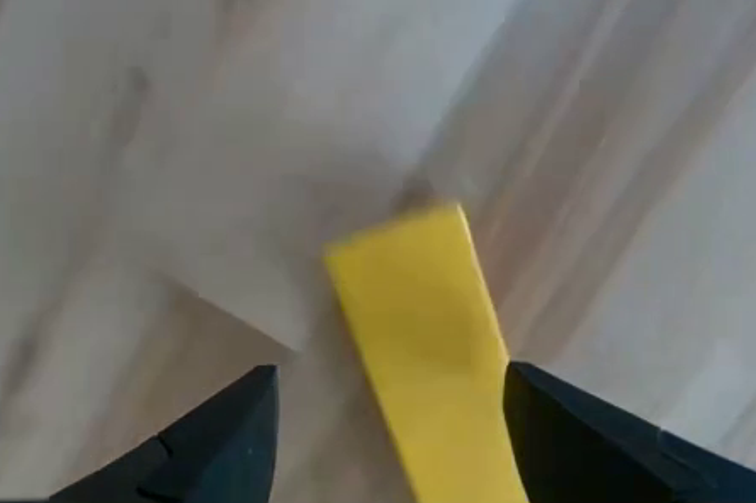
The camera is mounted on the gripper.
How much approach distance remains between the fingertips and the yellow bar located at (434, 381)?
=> 0.7 cm
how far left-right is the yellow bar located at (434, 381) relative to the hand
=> 0.8 cm right
